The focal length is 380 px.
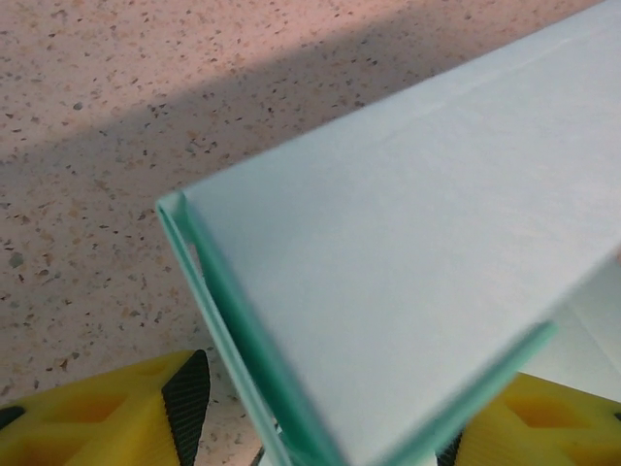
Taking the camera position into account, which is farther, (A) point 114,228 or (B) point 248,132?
(B) point 248,132

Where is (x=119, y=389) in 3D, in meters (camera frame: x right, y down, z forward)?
(-0.035, 0.029, 0.070)

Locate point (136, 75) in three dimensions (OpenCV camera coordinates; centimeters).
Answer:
(-7.3, -6.6, 15.7)

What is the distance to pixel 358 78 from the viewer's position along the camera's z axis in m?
0.19

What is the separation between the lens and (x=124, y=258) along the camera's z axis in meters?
0.14

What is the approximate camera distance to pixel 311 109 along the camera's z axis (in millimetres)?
176

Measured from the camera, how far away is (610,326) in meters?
0.18

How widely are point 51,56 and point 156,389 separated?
0.15 m

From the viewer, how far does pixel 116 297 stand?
0.436 feet

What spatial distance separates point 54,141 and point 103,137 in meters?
0.02

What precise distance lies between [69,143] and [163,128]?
35mm

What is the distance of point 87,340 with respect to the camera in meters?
0.13

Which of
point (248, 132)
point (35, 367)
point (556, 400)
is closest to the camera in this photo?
point (556, 400)

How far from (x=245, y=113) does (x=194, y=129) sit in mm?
23

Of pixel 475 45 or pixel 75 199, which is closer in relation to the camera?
pixel 75 199

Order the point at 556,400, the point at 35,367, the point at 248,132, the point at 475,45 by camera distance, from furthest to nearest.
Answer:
the point at 475,45 > the point at 248,132 > the point at 35,367 > the point at 556,400

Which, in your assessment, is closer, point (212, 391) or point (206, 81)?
point (212, 391)

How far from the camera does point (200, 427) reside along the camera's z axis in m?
0.09

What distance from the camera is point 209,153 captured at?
15.6cm

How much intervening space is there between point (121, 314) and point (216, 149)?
0.07 metres

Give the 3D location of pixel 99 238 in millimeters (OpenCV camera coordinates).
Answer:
(-77, 2, 137)

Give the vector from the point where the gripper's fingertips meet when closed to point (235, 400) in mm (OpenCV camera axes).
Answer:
(-28, 25, 41)

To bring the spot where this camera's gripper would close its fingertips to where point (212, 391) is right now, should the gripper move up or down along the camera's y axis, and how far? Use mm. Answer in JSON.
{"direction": "down", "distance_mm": 22}

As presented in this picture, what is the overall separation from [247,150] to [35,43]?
94mm

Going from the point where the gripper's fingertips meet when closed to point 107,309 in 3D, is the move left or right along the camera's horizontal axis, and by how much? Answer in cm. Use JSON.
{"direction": "left", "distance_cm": 7.2}

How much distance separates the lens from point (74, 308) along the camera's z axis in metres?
0.13

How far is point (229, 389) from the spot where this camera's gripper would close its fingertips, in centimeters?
5.5
